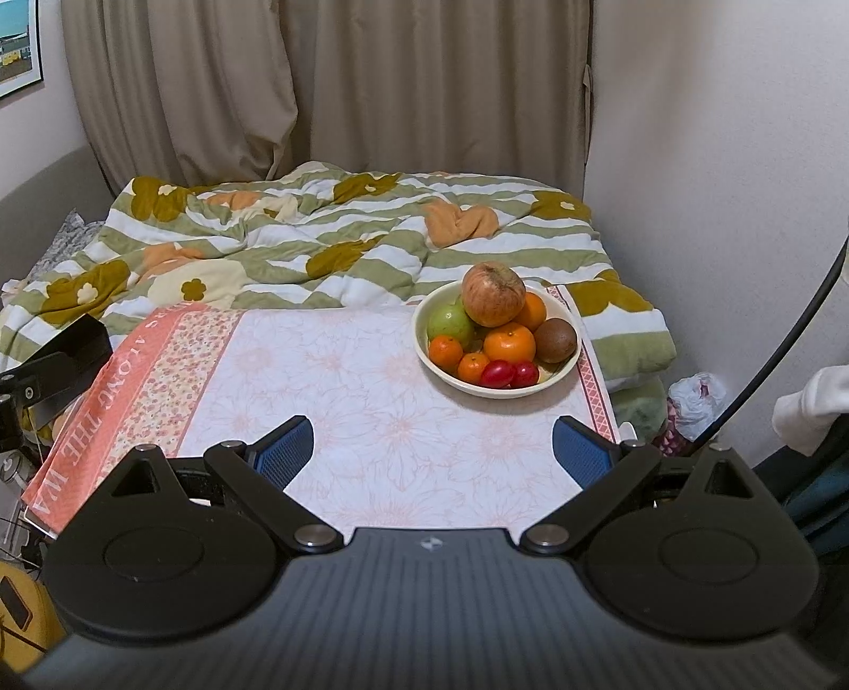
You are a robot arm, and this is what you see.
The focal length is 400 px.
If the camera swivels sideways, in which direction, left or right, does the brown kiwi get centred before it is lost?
Right
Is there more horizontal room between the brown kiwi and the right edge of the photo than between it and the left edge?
No
